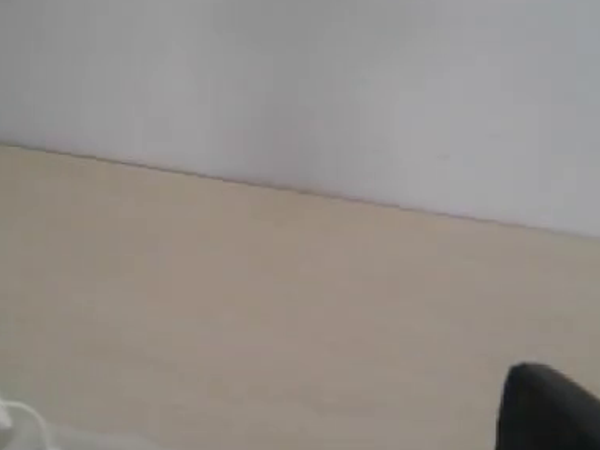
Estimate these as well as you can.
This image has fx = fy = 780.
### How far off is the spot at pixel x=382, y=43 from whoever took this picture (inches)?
20.1 in

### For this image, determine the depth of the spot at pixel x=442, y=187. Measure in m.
0.556 m

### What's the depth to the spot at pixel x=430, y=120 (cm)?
53.1 cm

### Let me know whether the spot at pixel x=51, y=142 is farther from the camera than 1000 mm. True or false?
false

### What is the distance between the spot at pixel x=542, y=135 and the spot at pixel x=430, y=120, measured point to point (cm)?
7.1 cm

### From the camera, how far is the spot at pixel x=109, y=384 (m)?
0.419 m

